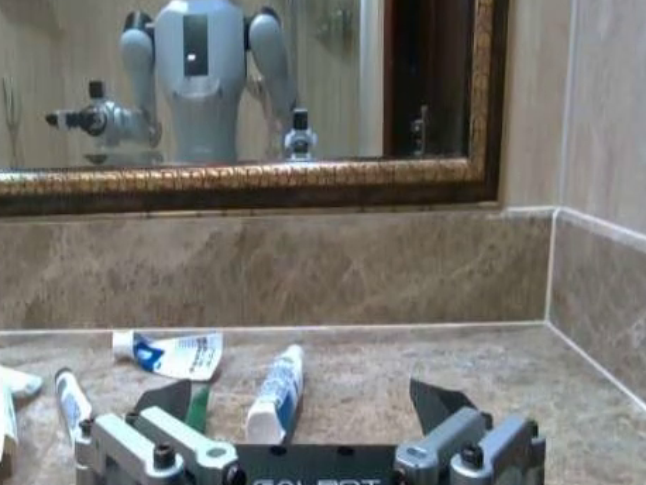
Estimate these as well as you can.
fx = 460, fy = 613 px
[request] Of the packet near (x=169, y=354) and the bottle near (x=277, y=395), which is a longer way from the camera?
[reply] packet
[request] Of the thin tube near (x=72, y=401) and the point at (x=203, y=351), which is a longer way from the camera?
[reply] point at (x=203, y=351)
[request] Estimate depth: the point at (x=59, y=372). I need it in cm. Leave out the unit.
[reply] 46.3
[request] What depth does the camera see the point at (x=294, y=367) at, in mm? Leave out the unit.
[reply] 445
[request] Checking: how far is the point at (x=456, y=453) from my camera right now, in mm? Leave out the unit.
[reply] 138
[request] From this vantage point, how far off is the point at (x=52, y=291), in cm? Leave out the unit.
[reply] 56.2
